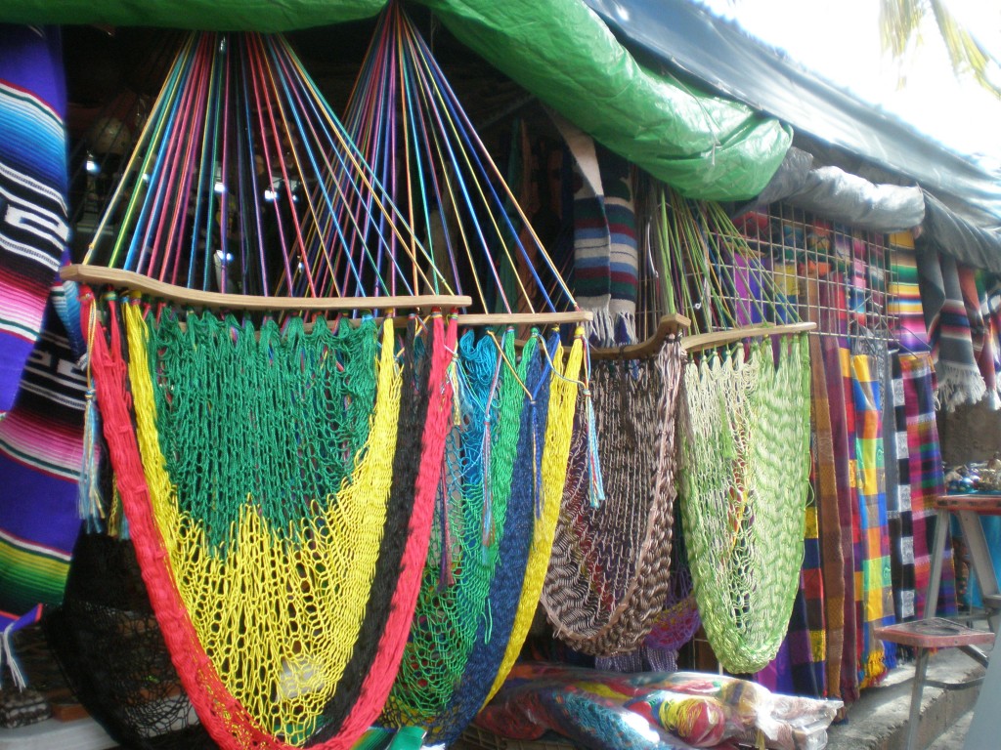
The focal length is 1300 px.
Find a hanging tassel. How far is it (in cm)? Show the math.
Pixel: (89, 440)
Edge pixels: (89, 290), (91, 532)
Size in the image = √((91 − 89)² + (532 − 290)²) = 242 px
Real size ≈ 52.0 cm
Distance = focal length × real size ÷ size in the image = 1300 × 52.0 ÷ 242 = 279.3 cm
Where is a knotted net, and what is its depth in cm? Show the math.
Pixel: (746, 493)
Edge pixels: (740, 673), (755, 343)
Size in the image = √((755 − 740)² + (673 − 343)²) = 330 px
Real size ≈ 101.5 cm
Distance = focal length × real size ÷ size in the image = 1300 × 101.5 ÷ 330 = 399.8 cm
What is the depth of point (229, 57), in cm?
338.0
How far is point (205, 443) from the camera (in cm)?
297.7
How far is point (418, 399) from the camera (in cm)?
314.9
